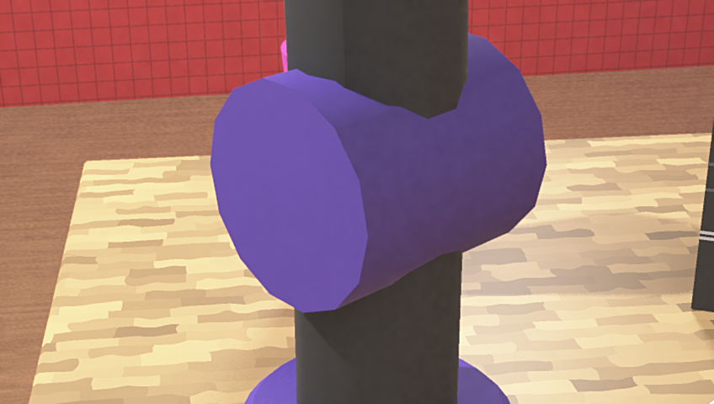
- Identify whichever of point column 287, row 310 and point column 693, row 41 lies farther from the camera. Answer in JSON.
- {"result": "point column 693, row 41"}
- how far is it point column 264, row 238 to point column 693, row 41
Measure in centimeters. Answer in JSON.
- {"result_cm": 370.3}
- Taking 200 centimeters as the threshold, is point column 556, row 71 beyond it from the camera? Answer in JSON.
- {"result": true}
